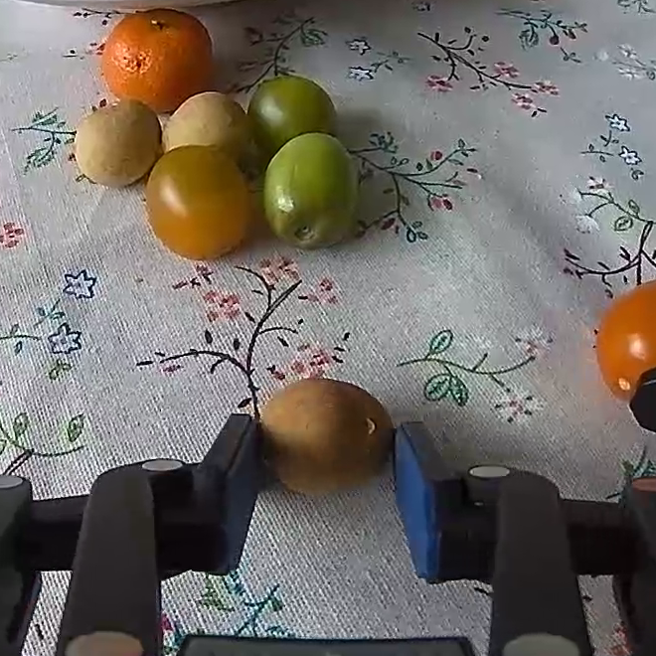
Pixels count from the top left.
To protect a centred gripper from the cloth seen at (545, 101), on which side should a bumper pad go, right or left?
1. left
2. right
2
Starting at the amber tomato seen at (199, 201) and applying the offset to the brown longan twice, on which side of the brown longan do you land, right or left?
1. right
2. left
1
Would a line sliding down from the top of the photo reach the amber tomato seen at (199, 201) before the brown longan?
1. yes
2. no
1
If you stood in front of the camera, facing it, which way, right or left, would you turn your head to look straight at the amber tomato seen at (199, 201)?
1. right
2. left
1
